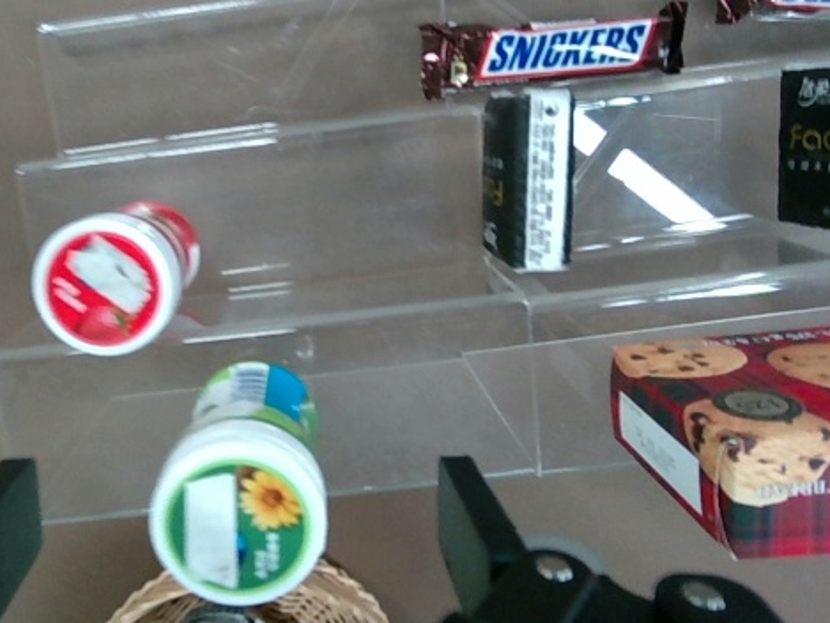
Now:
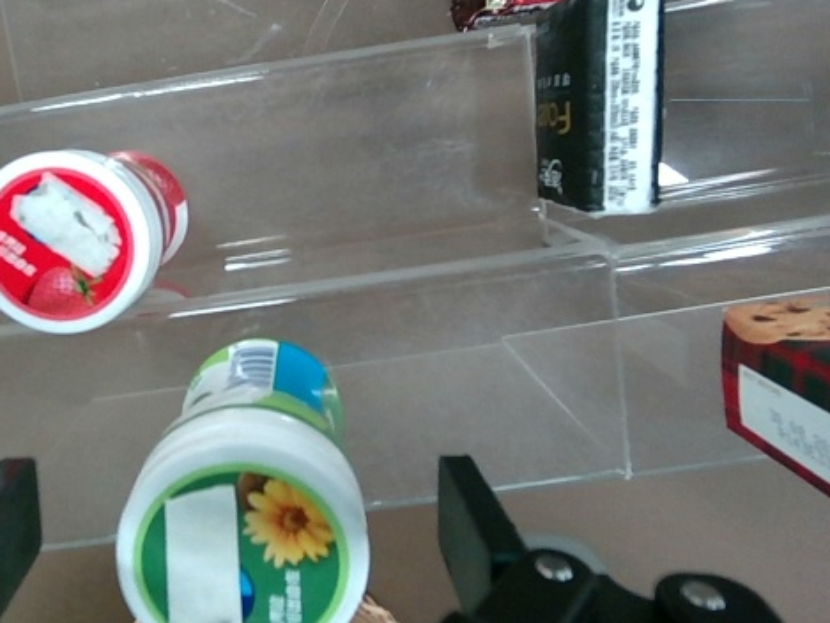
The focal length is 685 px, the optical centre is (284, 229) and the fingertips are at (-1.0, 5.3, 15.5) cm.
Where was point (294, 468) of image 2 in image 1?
[276, 463]
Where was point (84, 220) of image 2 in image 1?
[123, 271]
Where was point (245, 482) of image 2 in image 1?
[240, 471]
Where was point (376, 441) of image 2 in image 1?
[343, 442]
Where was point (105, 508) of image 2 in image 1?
[134, 488]
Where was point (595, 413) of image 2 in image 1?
[516, 424]
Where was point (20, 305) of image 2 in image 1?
[73, 333]
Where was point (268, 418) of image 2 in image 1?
[259, 427]
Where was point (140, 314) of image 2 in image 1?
[164, 339]
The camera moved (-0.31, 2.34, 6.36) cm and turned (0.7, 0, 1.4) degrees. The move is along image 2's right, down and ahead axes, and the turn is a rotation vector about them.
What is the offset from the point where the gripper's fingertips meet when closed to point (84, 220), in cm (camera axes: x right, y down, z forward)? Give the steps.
Same point in image 1: (123, 271)
Lens distortion: small
Corrected for the turn = (123, 271) rotated by (-0.7, 0, -1.4) degrees = (124, 283)
Parallax in y = 283 - 220 = 63 px
Pixels from centre = 283 - 229 = 54 px
Depth = (focal length * move down - pixels from centre * move ahead) / parallax = (685 * 2.34 - 54 * 6.36) / 63 = (1602.9 - 343.44) / 63 = 1259.46 / 63 = 20.0 cm
Right of the camera = (x - centre x) * depth / focal length = (84 - 284) * 20.0 / 685 = -5.8 cm
Down from the camera = (y - centre y) * depth / focal length = (220 - 229) * 20.0 / 685 = -0.3 cm
From the fingertips = (right, down, depth) - fingertips = (-5.8, -0.3, 20.0) - (-1.0, 5.3, 15.5) = (-4.8, -5.6, 4.5) cm
Between the fingers? no
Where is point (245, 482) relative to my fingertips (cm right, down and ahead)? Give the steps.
Same point in image 1: (240, 471)
Lens distortion: small
Corrected for the turn = (240, 471) rotated by (-0.7, 0, -1.4) degrees = (246, 481)
Parallax in x = 246 - 245 = 1 px, too small to triangulate
Depth ~ 14.1 cm
Right of the camera = (x - centre x) * depth / focal length = (245 - 284) * 14.1 / 685 = -0.8 cm
Down from the camera = (y - centre y) * depth / focal length = (482 - 229) * 14.1 / 685 = 5.2 cm
From the fingertips = (right, down, depth) - fingertips = (-0.8, 5.2, 14.1) - (-1.0, 5.3, 15.5) = (0.2, -0.1, -1.4) cm
Between the fingers? yes
